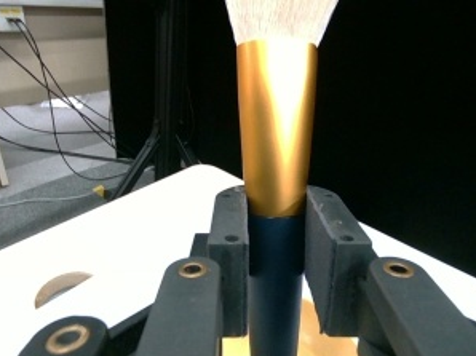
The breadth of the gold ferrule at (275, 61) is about 0.7 in.
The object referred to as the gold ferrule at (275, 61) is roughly 1.7 in long.
